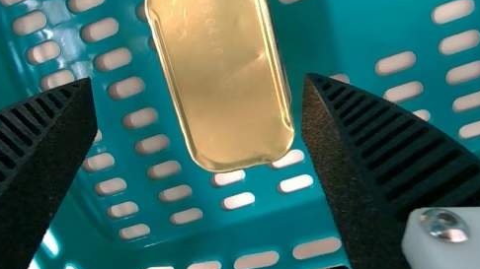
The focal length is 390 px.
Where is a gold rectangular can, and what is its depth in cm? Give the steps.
Position in the image: (218, 62)
Edges: (164, 77), (277, 51)
Span in the image = √((277 - 164)² + (77 - 51)²) = 116 px
Physical span ≈ 5.1 cm
Distance = focal length × physical span / span in the image = 390 × 5.1 / 116 = 17.1 cm
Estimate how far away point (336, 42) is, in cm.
21.0
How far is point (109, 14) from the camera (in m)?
0.215
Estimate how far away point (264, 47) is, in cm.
16.4
